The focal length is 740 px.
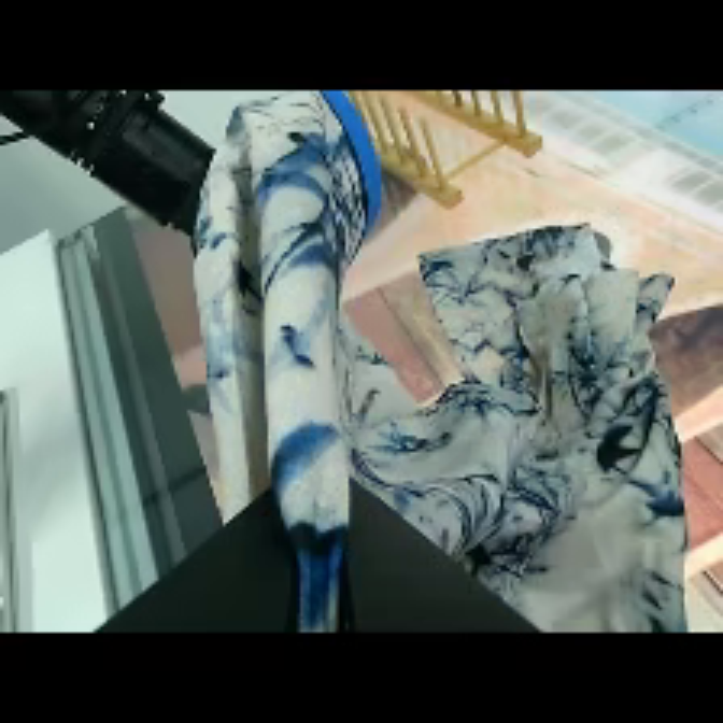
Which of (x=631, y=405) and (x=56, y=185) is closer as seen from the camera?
(x=631, y=405)

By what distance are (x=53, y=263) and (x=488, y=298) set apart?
2.114 feet

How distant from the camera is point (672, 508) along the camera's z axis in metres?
0.437

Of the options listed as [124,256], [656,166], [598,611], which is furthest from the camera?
[124,256]

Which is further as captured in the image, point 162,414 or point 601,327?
point 162,414

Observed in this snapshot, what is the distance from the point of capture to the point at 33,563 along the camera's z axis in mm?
653

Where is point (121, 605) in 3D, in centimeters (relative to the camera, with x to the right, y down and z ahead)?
(-15.4, 16.4, 59.1)

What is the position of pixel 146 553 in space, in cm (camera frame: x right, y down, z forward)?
(-13.9, 12.8, 61.6)

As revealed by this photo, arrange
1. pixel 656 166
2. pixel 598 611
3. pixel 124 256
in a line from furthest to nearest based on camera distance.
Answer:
1. pixel 124 256
2. pixel 656 166
3. pixel 598 611

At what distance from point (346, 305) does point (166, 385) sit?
20.1 cm

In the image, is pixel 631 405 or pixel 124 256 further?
pixel 124 256

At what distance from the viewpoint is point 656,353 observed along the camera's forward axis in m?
0.549

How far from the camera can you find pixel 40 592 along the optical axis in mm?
629

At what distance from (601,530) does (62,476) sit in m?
0.498

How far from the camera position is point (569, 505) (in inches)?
17.70

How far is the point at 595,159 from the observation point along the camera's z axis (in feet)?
2.365

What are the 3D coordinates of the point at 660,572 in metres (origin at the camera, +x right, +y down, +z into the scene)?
(0.197, 0.099, 0.425)

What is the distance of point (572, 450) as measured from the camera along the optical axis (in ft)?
1.499

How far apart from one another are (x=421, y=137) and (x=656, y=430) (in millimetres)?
521

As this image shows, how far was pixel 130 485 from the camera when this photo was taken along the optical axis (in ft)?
2.215

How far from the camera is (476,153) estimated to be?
2.629 ft

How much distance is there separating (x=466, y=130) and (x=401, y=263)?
218mm

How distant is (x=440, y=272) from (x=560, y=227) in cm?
10.5
